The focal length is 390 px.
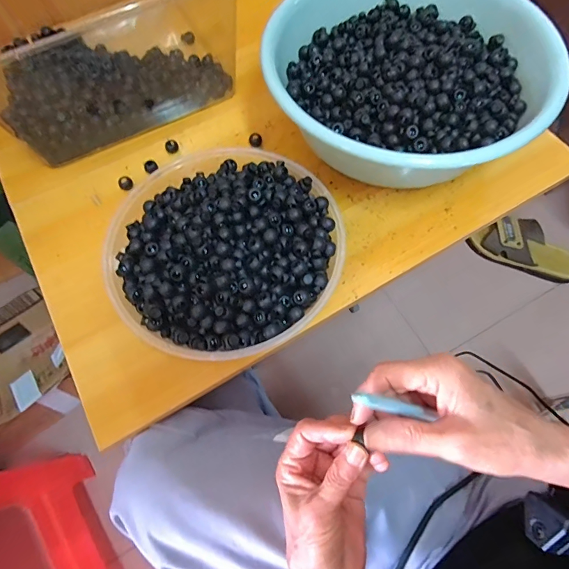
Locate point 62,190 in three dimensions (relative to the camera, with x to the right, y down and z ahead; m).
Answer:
(-0.259, -0.109, 0.453)

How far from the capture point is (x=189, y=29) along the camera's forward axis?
565 millimetres

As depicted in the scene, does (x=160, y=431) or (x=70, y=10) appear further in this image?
(x=70, y=10)

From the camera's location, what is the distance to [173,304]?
344 mm

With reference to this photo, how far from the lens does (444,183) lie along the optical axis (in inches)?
17.38

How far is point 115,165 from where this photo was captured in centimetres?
47.0

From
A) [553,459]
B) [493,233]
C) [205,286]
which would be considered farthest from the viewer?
[493,233]

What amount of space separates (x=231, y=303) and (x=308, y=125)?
178mm

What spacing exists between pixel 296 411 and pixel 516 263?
61.7 cm

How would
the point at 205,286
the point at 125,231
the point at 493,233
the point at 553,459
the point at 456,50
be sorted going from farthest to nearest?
the point at 493,233 → the point at 456,50 → the point at 125,231 → the point at 205,286 → the point at 553,459

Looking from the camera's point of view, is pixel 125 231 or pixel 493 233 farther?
pixel 493 233

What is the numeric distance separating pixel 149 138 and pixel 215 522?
0.427 m

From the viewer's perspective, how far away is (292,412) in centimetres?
82.1

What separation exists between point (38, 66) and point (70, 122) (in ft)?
0.510

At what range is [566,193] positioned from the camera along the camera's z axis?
3.302 feet

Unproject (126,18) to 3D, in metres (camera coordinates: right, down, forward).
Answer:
(-0.232, -0.392, 0.573)

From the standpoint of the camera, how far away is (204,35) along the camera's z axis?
21.90 inches

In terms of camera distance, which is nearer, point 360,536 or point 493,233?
point 360,536

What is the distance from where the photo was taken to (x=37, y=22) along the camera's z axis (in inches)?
23.20

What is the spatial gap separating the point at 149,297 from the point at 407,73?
13.61 inches

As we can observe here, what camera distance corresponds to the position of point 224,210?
0.375m

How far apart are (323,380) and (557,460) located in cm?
64.9

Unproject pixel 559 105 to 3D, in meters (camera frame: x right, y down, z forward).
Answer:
(0.256, -0.167, 0.363)
